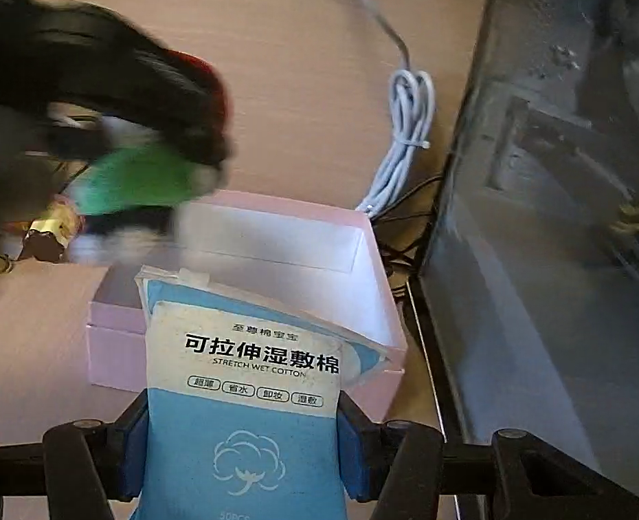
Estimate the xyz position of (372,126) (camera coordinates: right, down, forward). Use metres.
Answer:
(0.054, -0.130, 0.495)

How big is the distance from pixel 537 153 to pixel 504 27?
0.408 feet

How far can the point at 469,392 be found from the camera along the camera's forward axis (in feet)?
1.039

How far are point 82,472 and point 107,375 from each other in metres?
0.271

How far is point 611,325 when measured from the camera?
7.67 inches

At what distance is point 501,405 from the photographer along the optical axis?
0.887 ft

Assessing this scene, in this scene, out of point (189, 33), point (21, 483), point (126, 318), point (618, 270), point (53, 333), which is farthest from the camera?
point (189, 33)

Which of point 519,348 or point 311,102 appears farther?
point 311,102

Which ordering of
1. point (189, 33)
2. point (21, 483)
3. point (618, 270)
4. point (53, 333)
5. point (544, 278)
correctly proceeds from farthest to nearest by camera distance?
point (189, 33)
point (53, 333)
point (544, 278)
point (618, 270)
point (21, 483)

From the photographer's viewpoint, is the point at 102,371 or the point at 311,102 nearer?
the point at 102,371

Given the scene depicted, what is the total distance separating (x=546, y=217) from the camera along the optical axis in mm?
270

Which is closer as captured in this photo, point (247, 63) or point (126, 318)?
point (126, 318)

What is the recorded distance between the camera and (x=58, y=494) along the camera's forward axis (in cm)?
6.3

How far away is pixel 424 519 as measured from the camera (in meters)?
0.066

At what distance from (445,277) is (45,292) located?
12.98 inches

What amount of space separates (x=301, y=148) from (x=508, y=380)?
1.050 feet

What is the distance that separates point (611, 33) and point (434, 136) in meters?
0.273

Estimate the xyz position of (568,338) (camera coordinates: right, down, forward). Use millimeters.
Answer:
(120, 35, 224)

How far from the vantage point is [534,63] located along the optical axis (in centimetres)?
30.0

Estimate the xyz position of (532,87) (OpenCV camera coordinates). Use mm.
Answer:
(140, -110, 300)

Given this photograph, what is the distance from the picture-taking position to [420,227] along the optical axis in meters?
0.520

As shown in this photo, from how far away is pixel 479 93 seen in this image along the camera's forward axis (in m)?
0.383

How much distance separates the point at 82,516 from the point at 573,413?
207 millimetres
